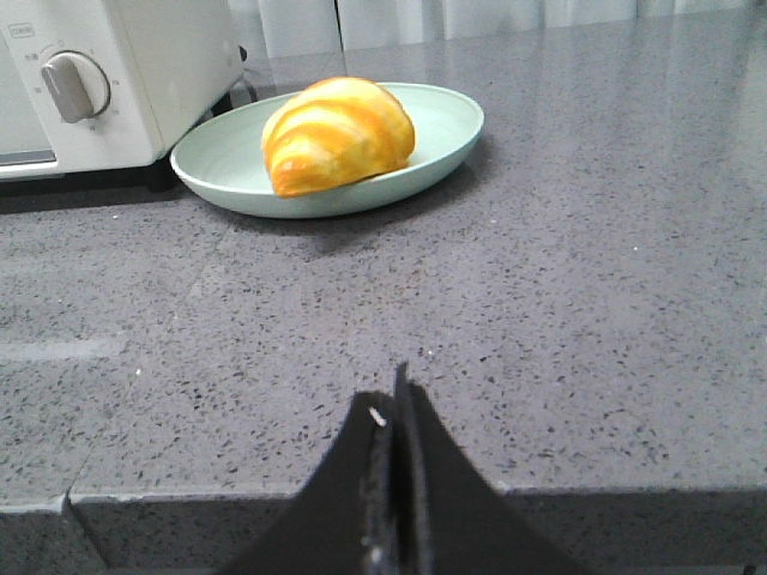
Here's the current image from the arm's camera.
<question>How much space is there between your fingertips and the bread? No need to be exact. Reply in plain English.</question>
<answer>I estimate 0.19 metres.</answer>
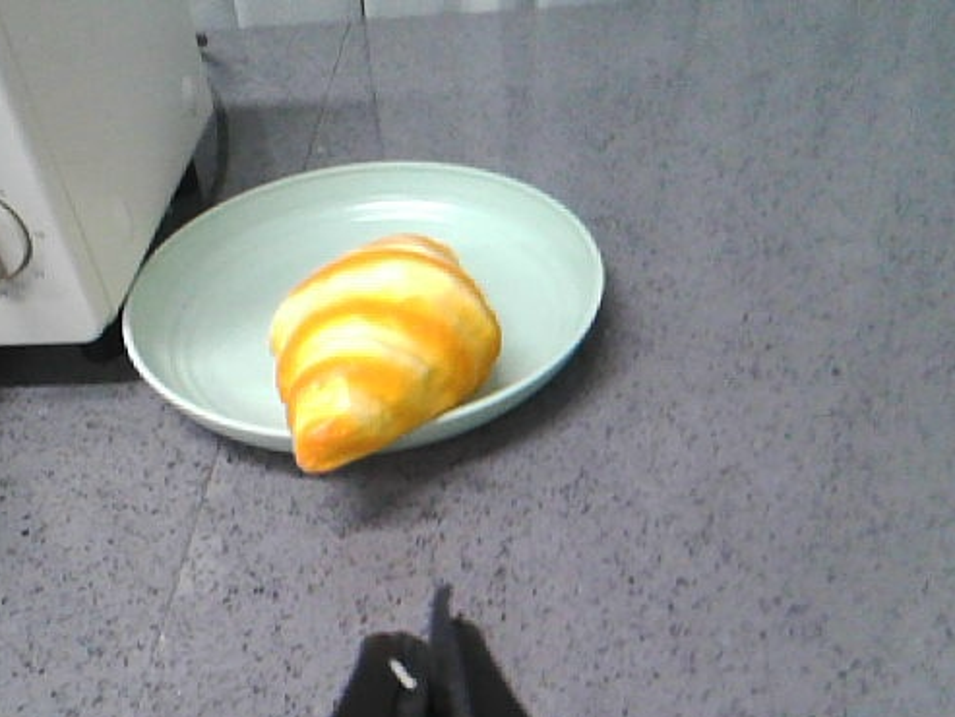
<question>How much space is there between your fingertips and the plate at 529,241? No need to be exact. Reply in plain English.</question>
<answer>I estimate 0.34 metres.</answer>
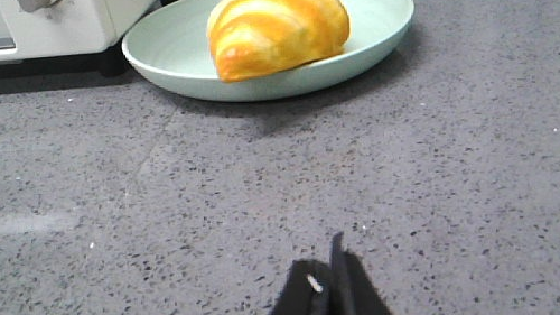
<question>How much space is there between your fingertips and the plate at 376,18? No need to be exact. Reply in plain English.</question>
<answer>I estimate 0.31 metres.</answer>
